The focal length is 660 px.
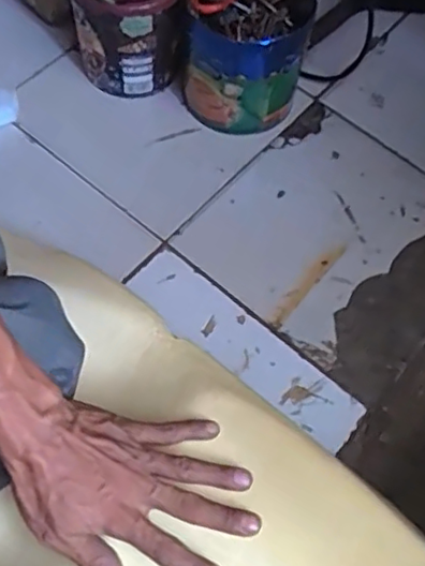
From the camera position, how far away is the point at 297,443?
532 mm

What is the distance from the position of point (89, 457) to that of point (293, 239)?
0.41 m

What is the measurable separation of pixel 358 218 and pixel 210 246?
0.609 feet

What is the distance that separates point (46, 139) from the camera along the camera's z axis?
820 mm

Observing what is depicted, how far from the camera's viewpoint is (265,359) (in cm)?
71.6

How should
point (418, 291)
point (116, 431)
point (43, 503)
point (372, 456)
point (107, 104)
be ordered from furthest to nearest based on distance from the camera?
1. point (107, 104)
2. point (418, 291)
3. point (372, 456)
4. point (116, 431)
5. point (43, 503)

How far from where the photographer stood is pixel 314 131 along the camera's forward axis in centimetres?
85.4

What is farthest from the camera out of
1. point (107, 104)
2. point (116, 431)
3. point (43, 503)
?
point (107, 104)

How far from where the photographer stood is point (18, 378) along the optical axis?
1.425 feet

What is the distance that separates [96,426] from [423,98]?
657 mm

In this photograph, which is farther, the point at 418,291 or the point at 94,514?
the point at 418,291

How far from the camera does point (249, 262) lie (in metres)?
0.76

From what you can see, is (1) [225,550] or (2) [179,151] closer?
(1) [225,550]

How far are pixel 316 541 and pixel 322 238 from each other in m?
0.39

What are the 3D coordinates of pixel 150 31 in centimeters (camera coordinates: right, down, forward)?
(-7.2, -29.2, 76.4)

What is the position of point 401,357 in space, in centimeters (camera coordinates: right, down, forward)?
(21.0, 8.2, 73.3)

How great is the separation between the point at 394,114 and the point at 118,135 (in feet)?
1.20

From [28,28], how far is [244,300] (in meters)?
0.49

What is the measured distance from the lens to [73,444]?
0.46 meters

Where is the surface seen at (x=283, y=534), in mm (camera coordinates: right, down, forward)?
(53, 186, 491)

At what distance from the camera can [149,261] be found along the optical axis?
76.2 centimetres

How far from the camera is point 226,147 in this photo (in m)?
0.83
